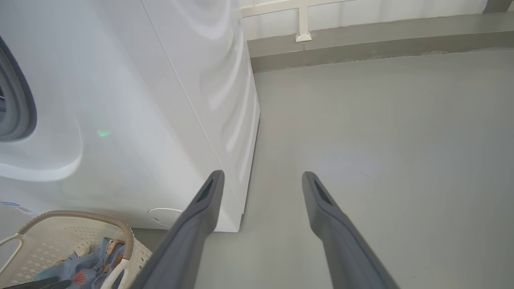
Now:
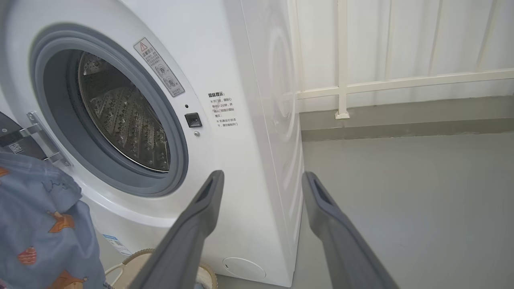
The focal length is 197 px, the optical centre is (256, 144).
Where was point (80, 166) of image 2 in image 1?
out of view
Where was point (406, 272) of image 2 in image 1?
[366, 200]
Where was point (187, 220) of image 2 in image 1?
on the gripper
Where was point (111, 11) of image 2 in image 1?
out of view
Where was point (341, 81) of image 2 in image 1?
out of view
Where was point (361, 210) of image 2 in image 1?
[320, 140]
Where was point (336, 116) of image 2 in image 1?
[297, 38]
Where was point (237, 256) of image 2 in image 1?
[161, 206]
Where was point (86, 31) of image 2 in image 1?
out of view
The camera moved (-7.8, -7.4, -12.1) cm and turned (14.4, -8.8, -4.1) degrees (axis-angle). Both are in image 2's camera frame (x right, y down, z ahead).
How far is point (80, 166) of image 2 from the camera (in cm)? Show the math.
In image 1: out of view, so can't triangulate
Estimated depth ≈ 45.3 cm
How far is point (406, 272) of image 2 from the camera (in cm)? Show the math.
In image 1: (366, 200)
Lens distortion: too large to triangulate
Estimated depth ≈ 43.9 cm
